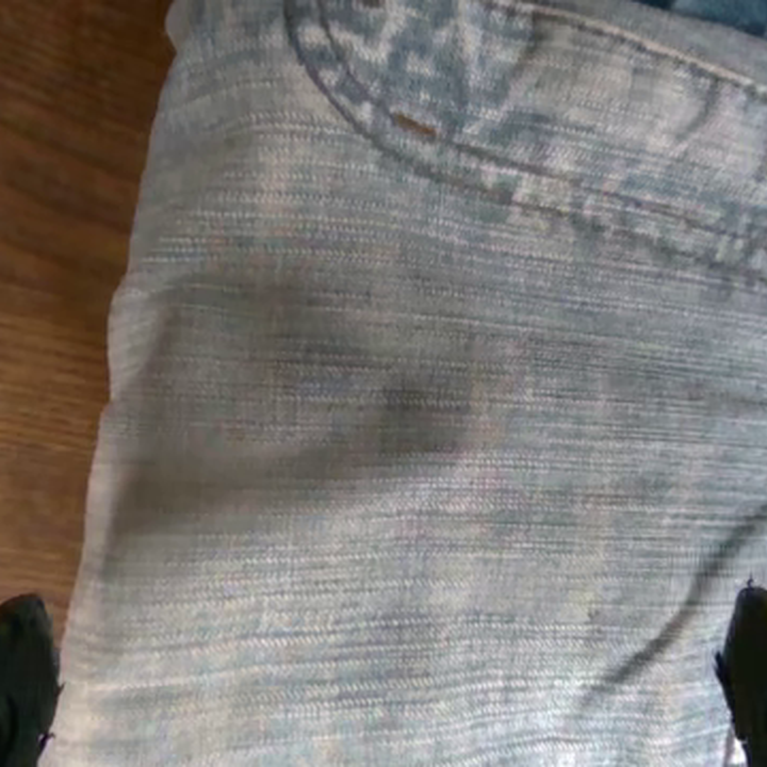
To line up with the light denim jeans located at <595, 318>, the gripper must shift right.
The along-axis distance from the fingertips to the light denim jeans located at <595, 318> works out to 2.1 in.
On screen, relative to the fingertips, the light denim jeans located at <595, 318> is higher.
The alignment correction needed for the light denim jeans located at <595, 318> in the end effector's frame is 1.5 in right and 1.0 in up.
